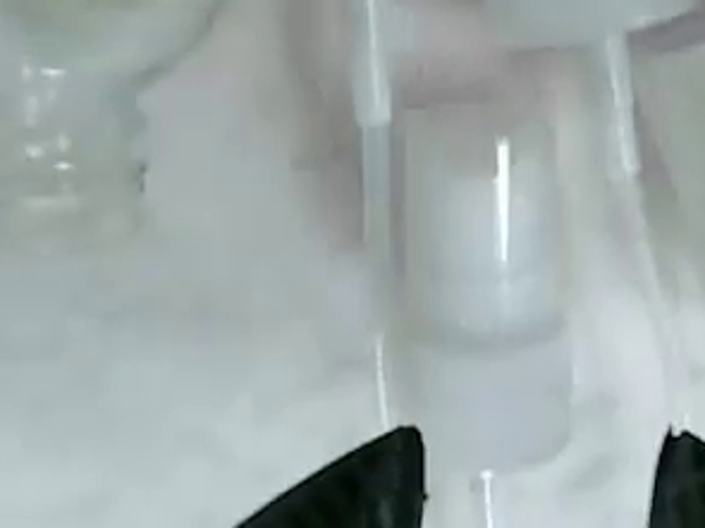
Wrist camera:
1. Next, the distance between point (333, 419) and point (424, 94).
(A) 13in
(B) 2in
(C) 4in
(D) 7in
B
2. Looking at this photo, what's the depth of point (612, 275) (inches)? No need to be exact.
6in.
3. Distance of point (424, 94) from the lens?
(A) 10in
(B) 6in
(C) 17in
B
